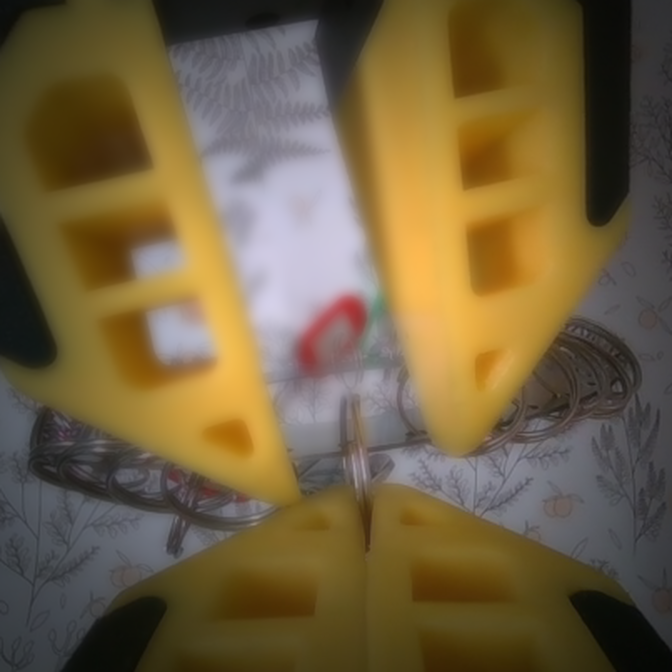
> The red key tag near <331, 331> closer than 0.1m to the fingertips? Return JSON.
{"value": false}
